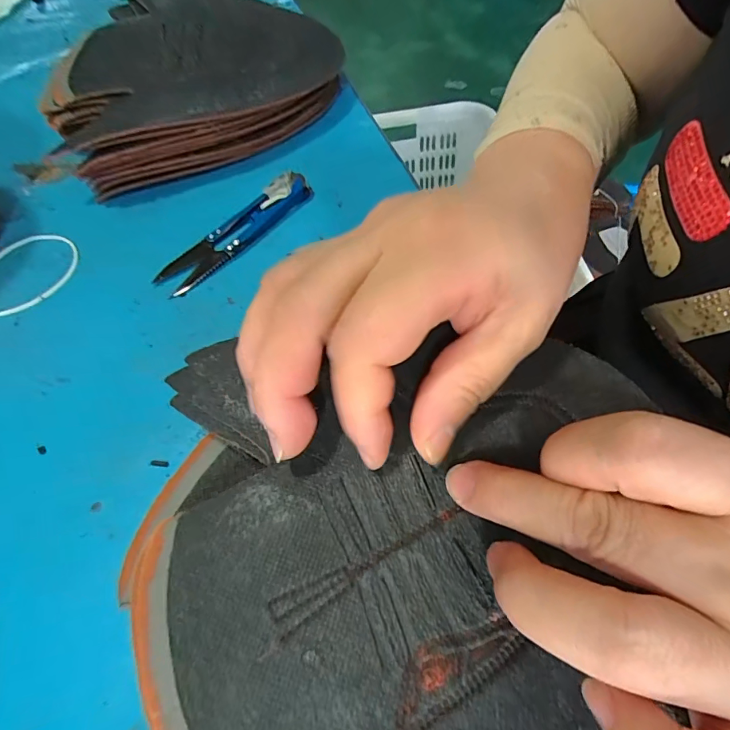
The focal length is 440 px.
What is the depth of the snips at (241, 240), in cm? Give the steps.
Endpoints: (158, 285), (299, 173)
True size ~ 10.3 cm
Size in the image = sqrt((299 - 158)**2 + (285 - 173)**2) = 180 px
Distance = focal length * true size / size in the image = 440 * 10.3 / 180 = 25.2 cm
